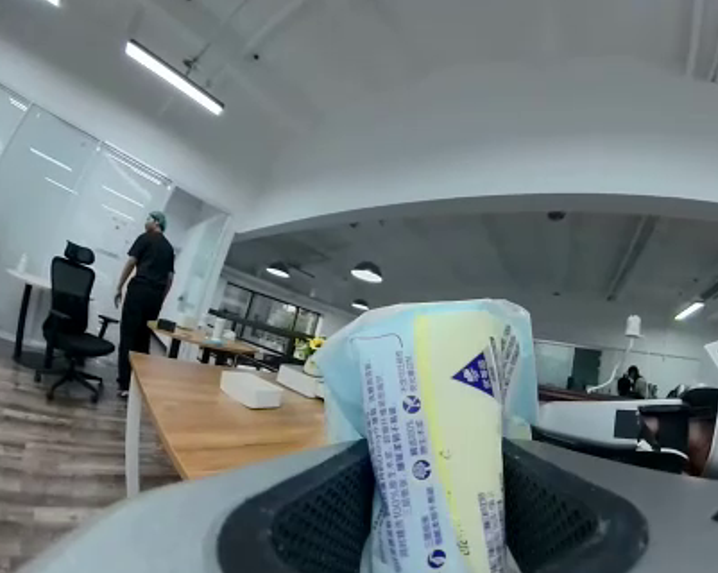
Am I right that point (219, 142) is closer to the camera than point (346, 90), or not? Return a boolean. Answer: false
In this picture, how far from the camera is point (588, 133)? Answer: 1.33 meters
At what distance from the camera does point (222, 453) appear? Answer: 0.46 meters
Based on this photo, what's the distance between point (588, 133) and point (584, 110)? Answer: 0.27 meters
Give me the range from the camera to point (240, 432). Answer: 0.59 meters
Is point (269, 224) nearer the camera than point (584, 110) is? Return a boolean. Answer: false
